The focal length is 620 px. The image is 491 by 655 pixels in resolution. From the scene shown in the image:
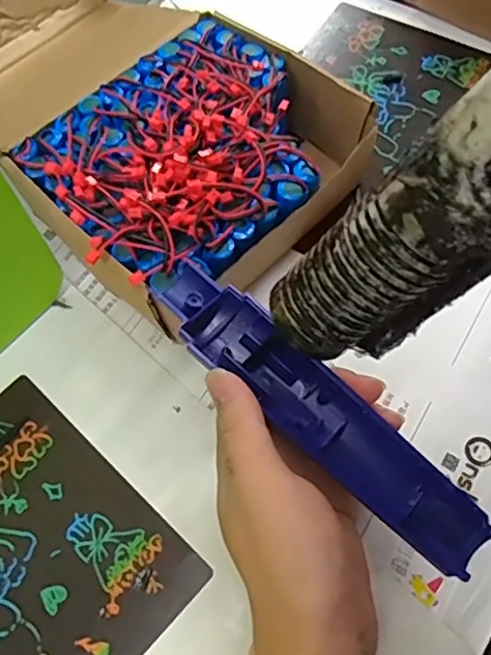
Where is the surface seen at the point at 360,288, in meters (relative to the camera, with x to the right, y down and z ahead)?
(0.040, -0.013, 0.214)

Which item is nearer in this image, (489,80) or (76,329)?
(489,80)

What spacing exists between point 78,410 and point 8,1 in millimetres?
315

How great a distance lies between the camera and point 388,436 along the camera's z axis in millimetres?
268

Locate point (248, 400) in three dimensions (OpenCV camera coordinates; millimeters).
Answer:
(1, 29, 250)

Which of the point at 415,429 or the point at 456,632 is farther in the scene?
the point at 415,429

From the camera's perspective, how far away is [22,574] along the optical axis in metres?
0.289

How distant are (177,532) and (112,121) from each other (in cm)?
22.3

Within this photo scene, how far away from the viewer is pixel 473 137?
17.3 cm

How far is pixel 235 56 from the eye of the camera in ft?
1.181

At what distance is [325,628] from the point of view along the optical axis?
21.6cm

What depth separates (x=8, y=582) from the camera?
288mm

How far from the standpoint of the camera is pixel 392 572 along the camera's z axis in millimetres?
288

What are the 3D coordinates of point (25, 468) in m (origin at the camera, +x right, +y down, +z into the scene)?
(-0.112, 0.071, 0.312)

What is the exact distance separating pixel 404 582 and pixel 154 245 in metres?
0.193

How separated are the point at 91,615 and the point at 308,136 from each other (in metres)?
0.297

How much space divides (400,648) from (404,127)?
304 mm

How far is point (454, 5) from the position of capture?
436mm

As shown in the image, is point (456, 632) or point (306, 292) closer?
point (306, 292)

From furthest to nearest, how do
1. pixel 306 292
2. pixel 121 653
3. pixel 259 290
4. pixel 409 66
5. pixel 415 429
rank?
pixel 409 66 → pixel 259 290 → pixel 415 429 → pixel 121 653 → pixel 306 292

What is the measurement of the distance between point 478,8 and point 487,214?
12.65 inches

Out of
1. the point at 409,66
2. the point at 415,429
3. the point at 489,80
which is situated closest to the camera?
the point at 489,80

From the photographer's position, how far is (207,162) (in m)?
0.312
